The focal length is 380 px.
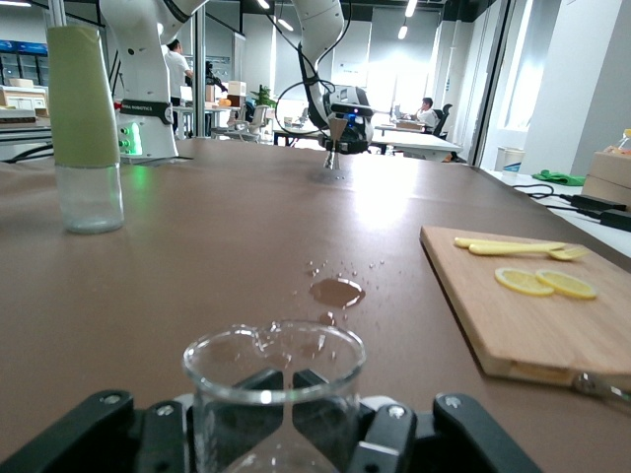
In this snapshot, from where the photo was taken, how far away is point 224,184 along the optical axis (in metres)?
0.812

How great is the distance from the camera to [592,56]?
2525mm

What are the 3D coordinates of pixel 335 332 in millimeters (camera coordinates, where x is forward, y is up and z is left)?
(134, -33, -6)

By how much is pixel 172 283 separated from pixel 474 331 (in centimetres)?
27.8

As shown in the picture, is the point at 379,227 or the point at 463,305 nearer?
the point at 463,305

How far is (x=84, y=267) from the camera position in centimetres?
38.4

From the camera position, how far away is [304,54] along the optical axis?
915 mm

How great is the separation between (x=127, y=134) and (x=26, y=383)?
0.843 metres

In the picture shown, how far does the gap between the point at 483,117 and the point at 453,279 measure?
50.23 inches

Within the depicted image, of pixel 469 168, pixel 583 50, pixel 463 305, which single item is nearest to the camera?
pixel 463 305

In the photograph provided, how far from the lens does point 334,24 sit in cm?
88.3

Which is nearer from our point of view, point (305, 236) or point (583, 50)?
point (305, 236)

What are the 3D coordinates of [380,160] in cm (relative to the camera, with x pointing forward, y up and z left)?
(144.0, 29.3, -23.4)

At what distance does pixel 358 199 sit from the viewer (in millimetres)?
787

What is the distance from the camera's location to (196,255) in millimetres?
440

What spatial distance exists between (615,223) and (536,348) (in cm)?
68.6

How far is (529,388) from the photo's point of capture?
0.870 ft
